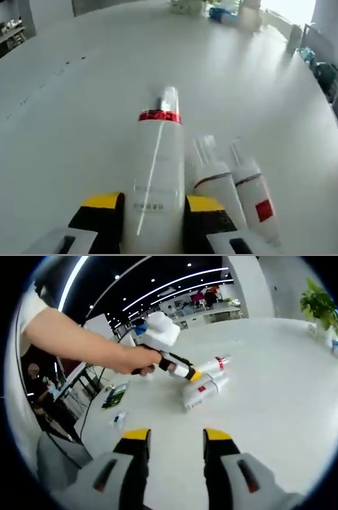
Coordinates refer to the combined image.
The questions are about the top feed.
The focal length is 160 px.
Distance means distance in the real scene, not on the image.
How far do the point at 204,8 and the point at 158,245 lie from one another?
0.792 metres

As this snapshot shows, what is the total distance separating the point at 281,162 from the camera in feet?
0.506

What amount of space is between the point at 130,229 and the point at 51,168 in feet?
0.366

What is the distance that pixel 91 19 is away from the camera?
0.498 metres

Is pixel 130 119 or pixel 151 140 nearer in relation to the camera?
pixel 151 140

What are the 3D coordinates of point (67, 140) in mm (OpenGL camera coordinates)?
(-112, -15, -148)

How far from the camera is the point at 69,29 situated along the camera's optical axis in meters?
0.417

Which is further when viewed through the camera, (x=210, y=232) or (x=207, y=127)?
(x=207, y=127)

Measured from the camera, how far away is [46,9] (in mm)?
1141

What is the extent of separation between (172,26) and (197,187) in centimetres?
47.2

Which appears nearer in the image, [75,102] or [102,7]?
[75,102]

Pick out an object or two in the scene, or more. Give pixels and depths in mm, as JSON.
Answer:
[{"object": "wide white tabletop", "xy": [58, 123], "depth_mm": 160}]

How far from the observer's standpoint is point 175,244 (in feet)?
0.241

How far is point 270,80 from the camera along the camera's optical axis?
271 millimetres

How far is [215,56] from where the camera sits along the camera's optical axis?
300 mm

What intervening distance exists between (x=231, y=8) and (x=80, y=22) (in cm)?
69.9

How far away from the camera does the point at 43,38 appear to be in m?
0.388

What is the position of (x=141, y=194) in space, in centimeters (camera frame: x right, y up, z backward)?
(-1.6, -4.1, -8.8)
